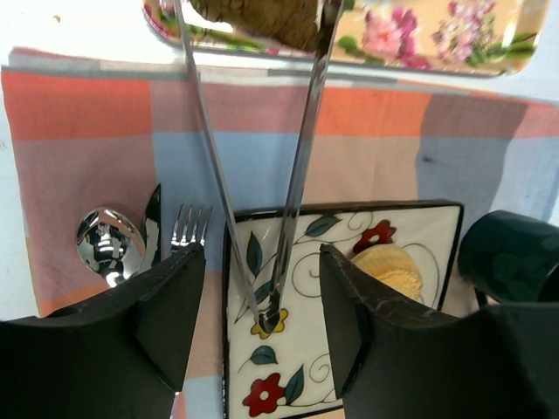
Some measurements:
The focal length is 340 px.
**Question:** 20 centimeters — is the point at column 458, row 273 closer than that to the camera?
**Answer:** no

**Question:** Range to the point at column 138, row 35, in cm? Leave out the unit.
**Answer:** 19.8

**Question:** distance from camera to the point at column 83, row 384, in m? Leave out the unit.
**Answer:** 0.061

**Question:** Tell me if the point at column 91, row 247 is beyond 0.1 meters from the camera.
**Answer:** yes

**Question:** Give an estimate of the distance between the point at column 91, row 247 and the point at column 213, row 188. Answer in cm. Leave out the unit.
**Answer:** 8.6

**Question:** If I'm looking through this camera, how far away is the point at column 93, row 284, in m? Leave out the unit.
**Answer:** 0.235

